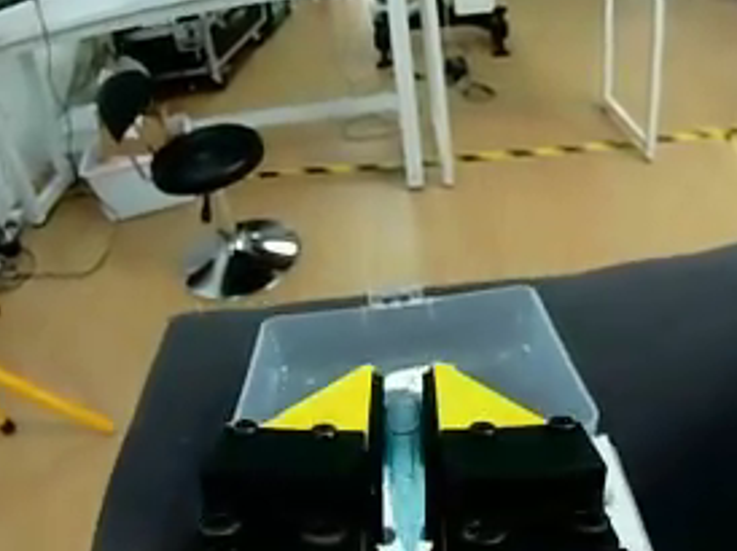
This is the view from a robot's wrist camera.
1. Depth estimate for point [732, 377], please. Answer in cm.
24.5 cm from the camera.
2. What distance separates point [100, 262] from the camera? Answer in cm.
Around 177.5 cm.
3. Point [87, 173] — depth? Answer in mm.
Maybe 1805 mm.
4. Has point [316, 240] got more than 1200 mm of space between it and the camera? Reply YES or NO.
YES.
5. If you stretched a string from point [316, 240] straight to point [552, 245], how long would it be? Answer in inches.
Just about 27.5 in.
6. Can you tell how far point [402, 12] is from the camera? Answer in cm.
Its depth is about 148.4 cm.
